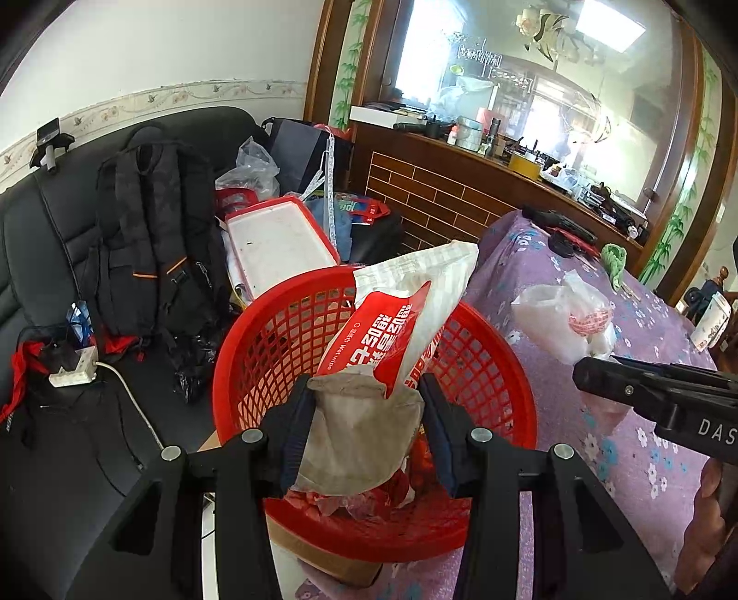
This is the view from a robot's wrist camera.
Question: From the camera, how far is the spot at pixel column 361, row 83? Tell me briefly.
Answer: 849 millimetres or so.

Question: From the camera, how far is the spot at pixel column 347, row 471? Tell me briefly.
Answer: 89 millimetres or so.

Question: From the camera, how far is the spot at pixel column 199, row 285? Tell me briefly.
Answer: 533 millimetres or so.

